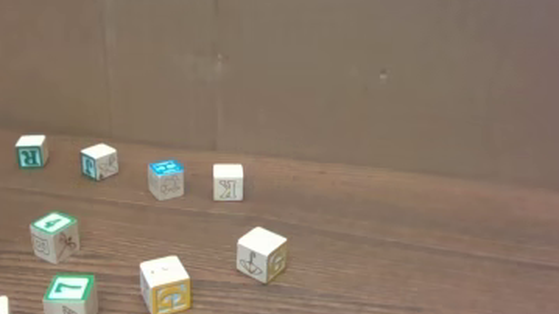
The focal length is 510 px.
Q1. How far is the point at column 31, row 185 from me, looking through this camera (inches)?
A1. 20.9

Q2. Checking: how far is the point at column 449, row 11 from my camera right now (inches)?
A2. 21.6

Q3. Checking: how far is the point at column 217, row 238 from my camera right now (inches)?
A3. 18.2

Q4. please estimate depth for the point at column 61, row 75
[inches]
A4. 25.6

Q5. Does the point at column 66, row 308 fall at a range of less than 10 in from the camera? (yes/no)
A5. no

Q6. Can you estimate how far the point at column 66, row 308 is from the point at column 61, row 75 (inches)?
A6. 16.3

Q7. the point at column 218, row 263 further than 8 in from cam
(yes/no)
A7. yes

